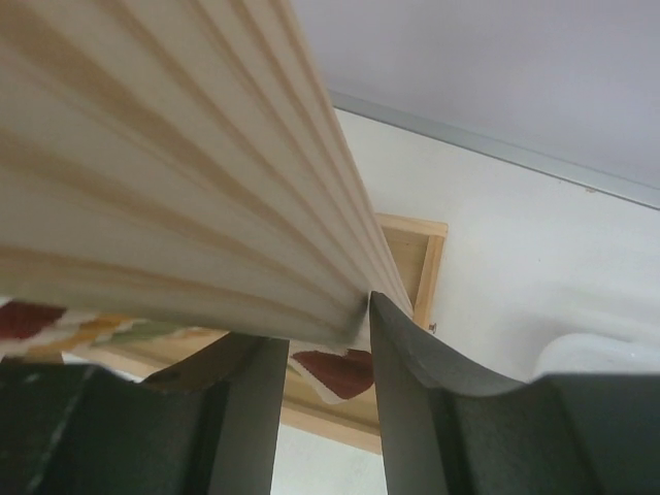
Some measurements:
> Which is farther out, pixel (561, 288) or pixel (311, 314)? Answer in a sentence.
Of pixel (561, 288) and pixel (311, 314), the one with the larger depth is pixel (561, 288).
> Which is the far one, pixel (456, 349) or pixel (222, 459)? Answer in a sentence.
Between pixel (456, 349) and pixel (222, 459), the object deeper in the scene is pixel (456, 349).
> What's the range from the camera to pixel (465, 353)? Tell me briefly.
The distance from the camera to pixel (465, 353) is 43.0cm.
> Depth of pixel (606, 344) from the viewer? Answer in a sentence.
Seen from the camera, pixel (606, 344) lies at a depth of 31.0cm.
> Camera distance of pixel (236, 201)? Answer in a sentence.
As far as I can tell, pixel (236, 201) is 7.5cm from the camera.
